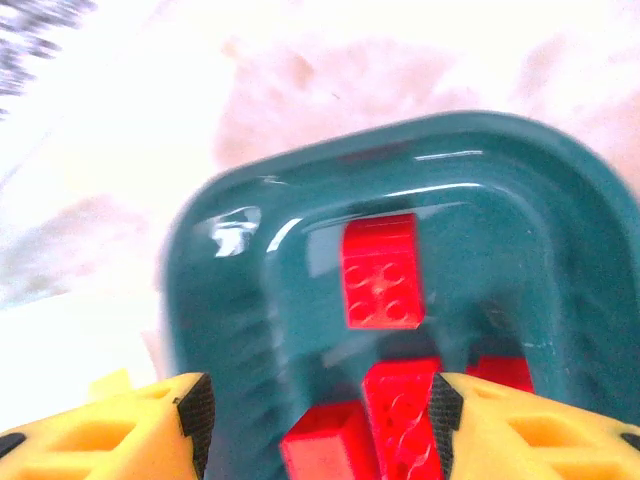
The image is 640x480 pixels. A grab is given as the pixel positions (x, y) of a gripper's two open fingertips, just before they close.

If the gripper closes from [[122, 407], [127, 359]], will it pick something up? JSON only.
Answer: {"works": true}

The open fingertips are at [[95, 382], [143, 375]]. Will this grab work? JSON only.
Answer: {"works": true}

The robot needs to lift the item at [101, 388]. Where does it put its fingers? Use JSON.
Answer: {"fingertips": [[109, 354], [121, 402]]}

